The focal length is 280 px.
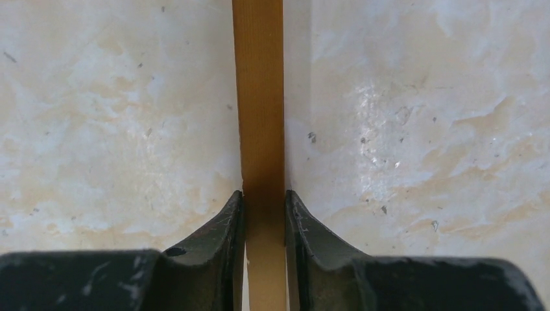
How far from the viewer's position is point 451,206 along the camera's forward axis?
0.489ft

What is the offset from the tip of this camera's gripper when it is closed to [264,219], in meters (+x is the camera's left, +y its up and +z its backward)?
(0.002, -0.013, -0.001)

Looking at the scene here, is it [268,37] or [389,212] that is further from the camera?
[389,212]

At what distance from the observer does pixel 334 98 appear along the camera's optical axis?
0.450 feet

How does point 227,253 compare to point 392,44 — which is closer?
point 227,253

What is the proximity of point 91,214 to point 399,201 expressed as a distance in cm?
17.5

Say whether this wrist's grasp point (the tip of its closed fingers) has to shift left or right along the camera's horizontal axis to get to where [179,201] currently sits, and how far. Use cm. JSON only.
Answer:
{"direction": "left", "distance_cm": 4.9}

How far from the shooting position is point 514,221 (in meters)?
0.15

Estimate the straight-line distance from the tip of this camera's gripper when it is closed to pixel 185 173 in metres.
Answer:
0.05

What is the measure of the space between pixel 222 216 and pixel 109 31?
0.350ft

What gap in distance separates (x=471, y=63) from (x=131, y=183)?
183mm

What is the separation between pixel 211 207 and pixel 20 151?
110 mm

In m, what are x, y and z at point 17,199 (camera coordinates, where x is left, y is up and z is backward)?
(0.151, -0.024, -0.162)

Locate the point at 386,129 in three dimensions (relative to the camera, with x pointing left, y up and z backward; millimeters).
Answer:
(-56, 14, -140)

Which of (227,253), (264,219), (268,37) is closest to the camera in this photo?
(227,253)

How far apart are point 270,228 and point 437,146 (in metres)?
0.10

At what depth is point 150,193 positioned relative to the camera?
0.513 feet

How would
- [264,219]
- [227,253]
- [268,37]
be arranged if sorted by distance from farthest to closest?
[264,219], [268,37], [227,253]

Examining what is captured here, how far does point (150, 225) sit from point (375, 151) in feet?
0.43

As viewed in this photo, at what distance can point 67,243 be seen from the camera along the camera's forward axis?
16.8 cm

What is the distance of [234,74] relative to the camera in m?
0.14

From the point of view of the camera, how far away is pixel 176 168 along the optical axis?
15.1 cm

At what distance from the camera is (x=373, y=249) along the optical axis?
0.520 ft

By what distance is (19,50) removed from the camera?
0.14m

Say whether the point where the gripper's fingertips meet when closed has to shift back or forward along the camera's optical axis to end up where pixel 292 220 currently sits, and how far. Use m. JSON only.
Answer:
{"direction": "back", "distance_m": 0.037}

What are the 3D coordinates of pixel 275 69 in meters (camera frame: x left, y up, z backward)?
(0.000, 0.041, -0.131)

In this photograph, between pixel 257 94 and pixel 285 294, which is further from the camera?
pixel 285 294
